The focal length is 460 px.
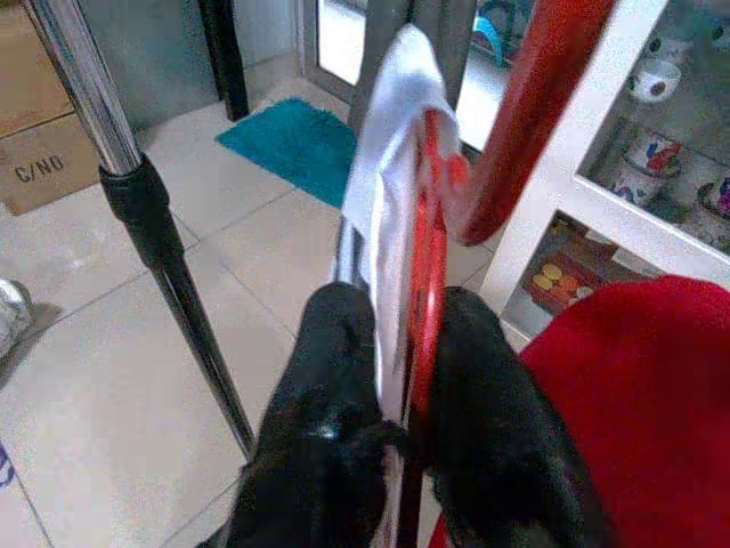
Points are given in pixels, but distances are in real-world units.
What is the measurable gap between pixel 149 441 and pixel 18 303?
1.328 ft

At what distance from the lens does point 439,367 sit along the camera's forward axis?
0.069 metres

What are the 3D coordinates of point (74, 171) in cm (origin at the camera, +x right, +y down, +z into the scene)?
(-73.3, -24.7, 114.7)

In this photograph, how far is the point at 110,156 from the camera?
0.729 feet

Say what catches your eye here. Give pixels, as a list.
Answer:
- red hanger (428,228)

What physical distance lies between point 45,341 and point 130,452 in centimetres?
32.1

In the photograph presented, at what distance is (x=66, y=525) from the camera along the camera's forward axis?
741 millimetres

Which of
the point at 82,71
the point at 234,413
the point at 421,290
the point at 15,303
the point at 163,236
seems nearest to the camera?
the point at 421,290

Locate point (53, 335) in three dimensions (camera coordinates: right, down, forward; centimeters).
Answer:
(-64.5, 13.6, 93.8)

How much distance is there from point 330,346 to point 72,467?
94.6 cm

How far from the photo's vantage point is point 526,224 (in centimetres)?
72.1

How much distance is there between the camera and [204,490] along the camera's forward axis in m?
0.775

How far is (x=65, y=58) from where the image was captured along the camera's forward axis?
0.601 ft

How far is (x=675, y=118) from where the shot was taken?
0.546 meters

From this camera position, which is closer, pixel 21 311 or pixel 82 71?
pixel 82 71

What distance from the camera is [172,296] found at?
1.001 ft

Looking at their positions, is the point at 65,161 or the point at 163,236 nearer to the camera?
the point at 163,236

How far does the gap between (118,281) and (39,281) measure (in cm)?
17.7
